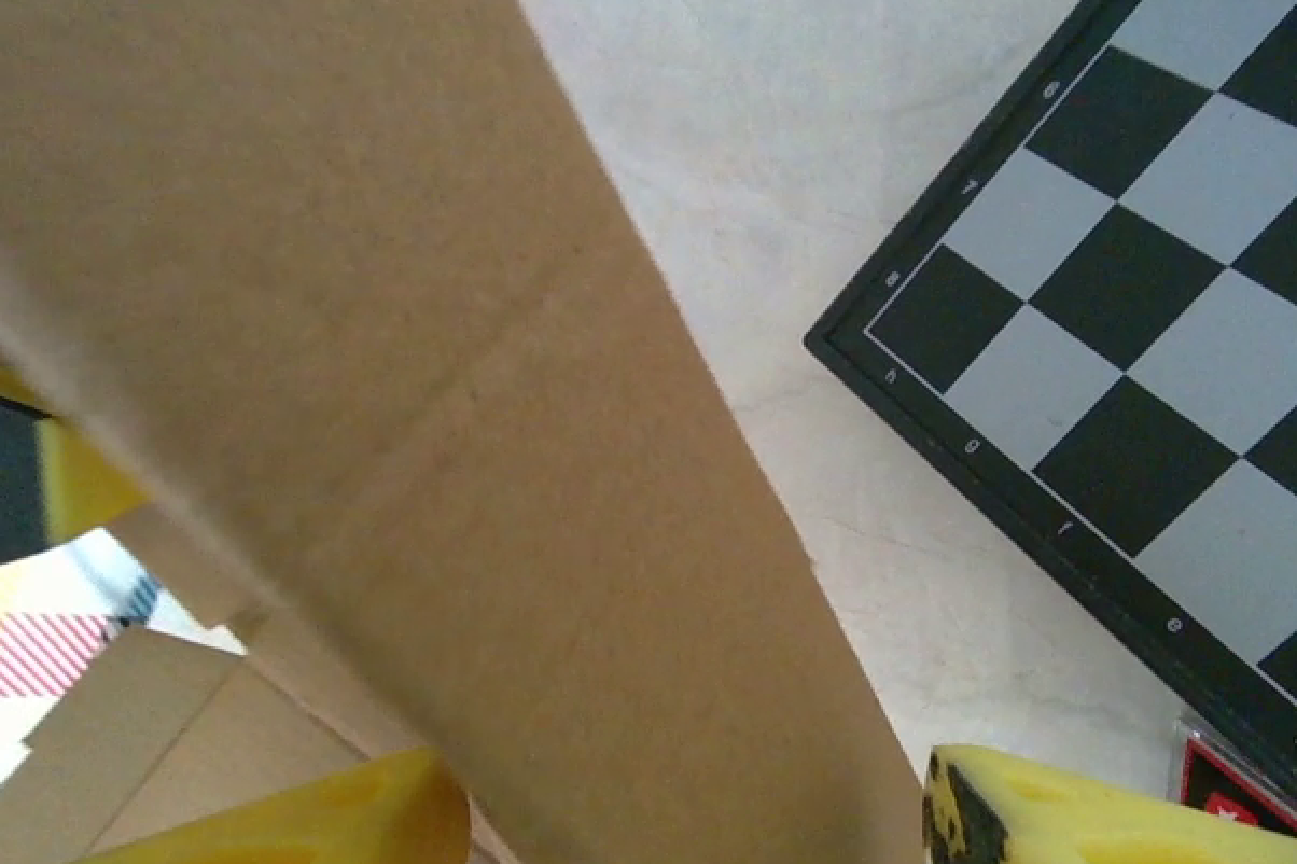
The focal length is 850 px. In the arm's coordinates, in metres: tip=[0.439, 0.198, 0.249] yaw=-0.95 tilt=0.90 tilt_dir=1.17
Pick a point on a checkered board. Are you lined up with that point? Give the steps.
Checkered board: at (1117, 319)
Spot straight below the gripper: (692, 791)
Gap right in the image ≈ 0.034 m
Gap up in the image ≈ 0.122 m
Image right, in the arm's axes = (cos(yaw), sin(yaw)) = (cos(-0.95), sin(-0.95)) = (0.582, -0.813)
Image up, in the arm's axes = (-sin(yaw), cos(yaw)) = (0.813, 0.582)
Move = gap right × image right + gap up × image up = 0.034 × (0.582, -0.813) + 0.122 × (0.813, 0.582) = (0.119, 0.043) m
Goal = tip + move = (0.439, 0.198) + (0.119, 0.043) = (0.558, 0.241) m
Distance to move = √(0.119² + 0.043²) = 0.127 m
Lined up (within 0.02 m)? 0.127 ≥ 0.02, so no
